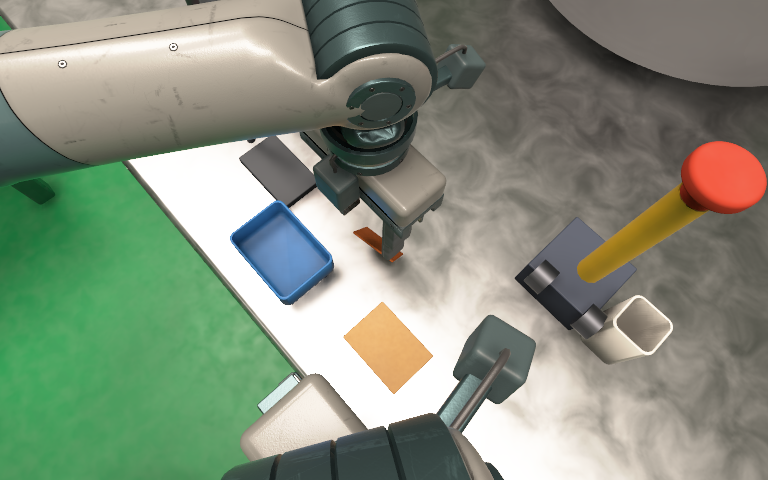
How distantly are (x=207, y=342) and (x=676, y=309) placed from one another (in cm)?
121.4

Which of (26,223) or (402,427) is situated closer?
(402,427)

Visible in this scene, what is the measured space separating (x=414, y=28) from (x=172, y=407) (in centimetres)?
137.1

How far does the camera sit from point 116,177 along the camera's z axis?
5.204 feet

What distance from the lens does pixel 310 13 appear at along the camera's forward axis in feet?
0.843

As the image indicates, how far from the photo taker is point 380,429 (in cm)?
12.2

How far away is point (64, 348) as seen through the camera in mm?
1383

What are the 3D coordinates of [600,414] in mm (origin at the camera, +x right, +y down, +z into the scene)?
(248, 200, 546)

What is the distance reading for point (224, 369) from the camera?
1.373 metres

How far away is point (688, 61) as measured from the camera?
0.626m

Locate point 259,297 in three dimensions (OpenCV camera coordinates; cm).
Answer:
(-15.3, 7.1, 58.6)

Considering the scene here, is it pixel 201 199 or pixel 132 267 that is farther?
pixel 132 267

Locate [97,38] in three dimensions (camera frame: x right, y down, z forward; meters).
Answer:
(-0.138, -0.097, 0.230)

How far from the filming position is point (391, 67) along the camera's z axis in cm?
24.2

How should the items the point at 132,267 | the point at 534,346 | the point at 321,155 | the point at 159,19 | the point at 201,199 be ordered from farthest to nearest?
the point at 132,267
the point at 201,199
the point at 321,155
the point at 159,19
the point at 534,346

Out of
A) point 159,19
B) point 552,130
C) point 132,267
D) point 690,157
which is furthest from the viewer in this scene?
point 132,267

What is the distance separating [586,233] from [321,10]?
16.88 inches

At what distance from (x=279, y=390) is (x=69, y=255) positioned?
5.050 feet

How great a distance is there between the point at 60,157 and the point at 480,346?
0.229 metres

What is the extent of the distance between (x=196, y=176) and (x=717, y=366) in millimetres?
698

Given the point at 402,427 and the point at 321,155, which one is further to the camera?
the point at 321,155

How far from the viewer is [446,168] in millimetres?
658

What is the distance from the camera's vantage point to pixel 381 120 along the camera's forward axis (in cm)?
27.5
